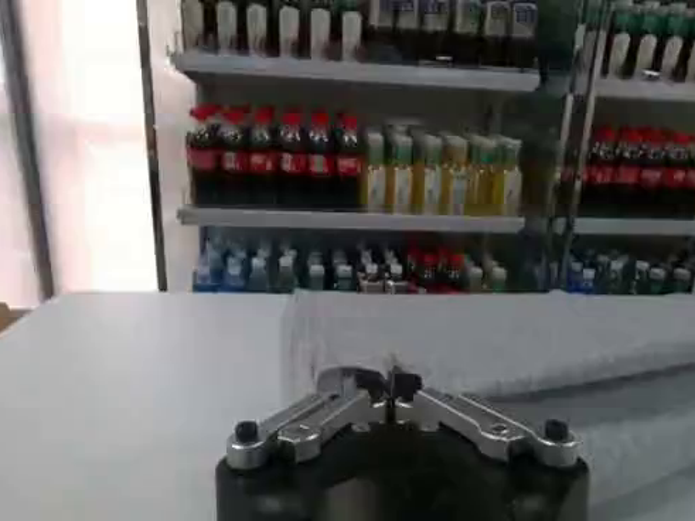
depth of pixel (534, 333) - 39.4 cm
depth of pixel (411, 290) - 126.0 cm
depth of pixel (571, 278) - 132.1 cm
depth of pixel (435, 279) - 125.9 cm
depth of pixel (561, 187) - 112.4 cm
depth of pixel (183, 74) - 117.5 cm
